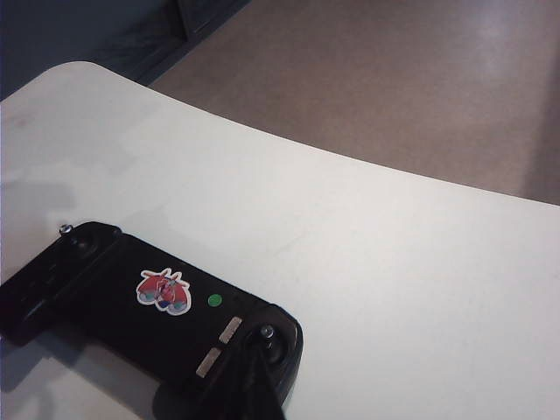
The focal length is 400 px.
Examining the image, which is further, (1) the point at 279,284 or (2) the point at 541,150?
(2) the point at 541,150

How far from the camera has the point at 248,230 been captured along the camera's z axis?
358mm

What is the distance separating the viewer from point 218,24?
1905mm

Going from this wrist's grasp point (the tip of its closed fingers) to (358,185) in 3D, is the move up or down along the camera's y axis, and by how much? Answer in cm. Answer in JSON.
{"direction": "up", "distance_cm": 6.0}

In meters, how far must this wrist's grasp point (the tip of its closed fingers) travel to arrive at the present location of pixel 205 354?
0.180

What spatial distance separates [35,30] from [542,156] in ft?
5.388

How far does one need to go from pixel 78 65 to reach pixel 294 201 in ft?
1.199

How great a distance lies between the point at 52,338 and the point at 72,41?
1.305 m

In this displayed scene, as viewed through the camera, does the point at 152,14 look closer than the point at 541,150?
No

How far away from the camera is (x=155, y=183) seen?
0.397 metres

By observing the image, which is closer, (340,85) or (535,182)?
(535,182)

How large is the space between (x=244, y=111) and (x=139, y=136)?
1.136m

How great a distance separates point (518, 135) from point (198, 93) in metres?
1.202

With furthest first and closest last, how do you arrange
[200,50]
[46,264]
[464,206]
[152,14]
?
1. [200,50]
2. [152,14]
3. [464,206]
4. [46,264]

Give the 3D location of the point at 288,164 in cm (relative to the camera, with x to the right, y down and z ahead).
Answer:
(0.3, -4.5, 40.5)

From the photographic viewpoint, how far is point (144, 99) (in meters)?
0.476

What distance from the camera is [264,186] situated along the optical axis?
38.8 centimetres

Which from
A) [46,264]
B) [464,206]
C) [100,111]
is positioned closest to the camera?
[46,264]

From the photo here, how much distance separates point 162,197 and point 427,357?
0.269 metres

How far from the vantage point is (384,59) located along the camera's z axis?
5.578 ft

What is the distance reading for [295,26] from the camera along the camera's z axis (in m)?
1.887

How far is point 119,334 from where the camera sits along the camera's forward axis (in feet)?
0.895

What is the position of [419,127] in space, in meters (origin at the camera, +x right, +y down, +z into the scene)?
(0.485, -0.293, 1.438)

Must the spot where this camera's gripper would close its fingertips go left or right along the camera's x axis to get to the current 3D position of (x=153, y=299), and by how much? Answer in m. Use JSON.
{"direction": "left", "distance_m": 0.086}

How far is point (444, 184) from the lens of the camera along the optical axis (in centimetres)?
38.0

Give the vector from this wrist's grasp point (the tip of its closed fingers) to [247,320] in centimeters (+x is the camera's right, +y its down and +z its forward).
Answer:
(-1.7, 3.8, 17.2)

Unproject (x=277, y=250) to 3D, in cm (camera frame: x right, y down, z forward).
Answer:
(-0.6, 3.6, 34.4)
